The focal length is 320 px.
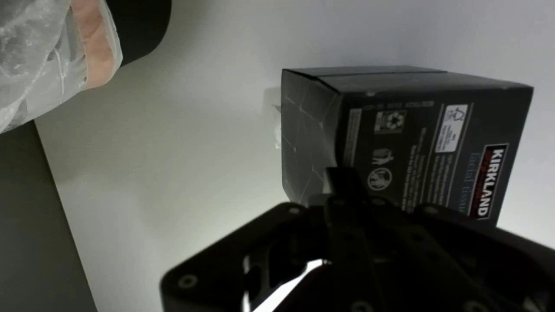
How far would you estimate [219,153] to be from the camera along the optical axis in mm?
414

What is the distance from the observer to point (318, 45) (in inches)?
12.11

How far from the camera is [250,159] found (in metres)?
0.40

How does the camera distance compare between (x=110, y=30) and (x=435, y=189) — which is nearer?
(x=435, y=189)

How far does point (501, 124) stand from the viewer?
17.6cm

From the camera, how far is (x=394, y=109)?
16.4cm

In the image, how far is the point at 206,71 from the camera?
37.1 centimetres

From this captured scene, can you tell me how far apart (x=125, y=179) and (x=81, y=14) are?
331 millimetres

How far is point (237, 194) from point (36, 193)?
41.4cm

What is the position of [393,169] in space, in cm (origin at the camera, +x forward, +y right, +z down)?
(17.8, 6.4, 0.7)

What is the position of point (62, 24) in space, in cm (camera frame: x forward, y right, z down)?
(20.4, -13.9, -8.6)

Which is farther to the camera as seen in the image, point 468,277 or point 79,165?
point 79,165

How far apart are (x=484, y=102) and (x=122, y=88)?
42.6 centimetres

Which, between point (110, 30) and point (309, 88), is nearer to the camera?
point (309, 88)

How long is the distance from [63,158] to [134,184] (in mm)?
164

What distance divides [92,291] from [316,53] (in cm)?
76.6

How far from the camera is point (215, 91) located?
0.38m

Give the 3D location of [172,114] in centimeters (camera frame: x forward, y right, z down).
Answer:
(42.1, -14.1, -5.7)

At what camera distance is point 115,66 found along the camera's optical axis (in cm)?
30.2

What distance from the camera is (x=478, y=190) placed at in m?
0.19

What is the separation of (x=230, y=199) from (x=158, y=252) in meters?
0.23

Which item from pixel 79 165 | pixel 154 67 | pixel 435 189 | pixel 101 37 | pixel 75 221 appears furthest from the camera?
pixel 75 221

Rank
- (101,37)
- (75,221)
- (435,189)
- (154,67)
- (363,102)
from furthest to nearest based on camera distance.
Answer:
(75,221)
(154,67)
(101,37)
(435,189)
(363,102)
